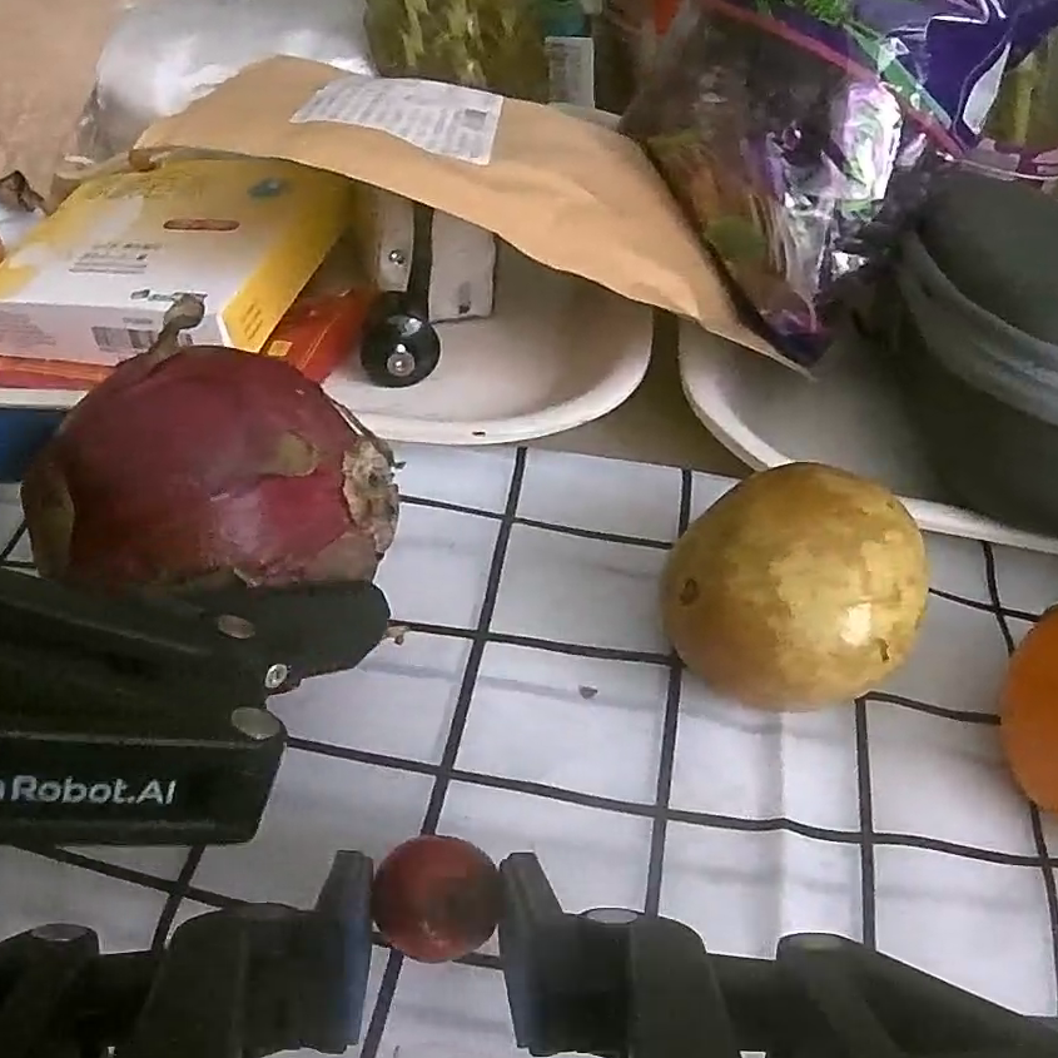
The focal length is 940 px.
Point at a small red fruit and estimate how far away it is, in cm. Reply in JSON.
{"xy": [438, 895], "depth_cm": 12.5}
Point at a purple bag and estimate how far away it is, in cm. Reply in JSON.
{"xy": [887, 29], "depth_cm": 20.4}
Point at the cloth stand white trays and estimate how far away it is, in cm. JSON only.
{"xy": [536, 392], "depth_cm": 27.3}
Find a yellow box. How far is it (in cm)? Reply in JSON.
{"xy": [173, 248], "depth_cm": 28.6}
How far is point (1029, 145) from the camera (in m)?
0.281
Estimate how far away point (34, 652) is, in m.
0.130
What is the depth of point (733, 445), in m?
0.245
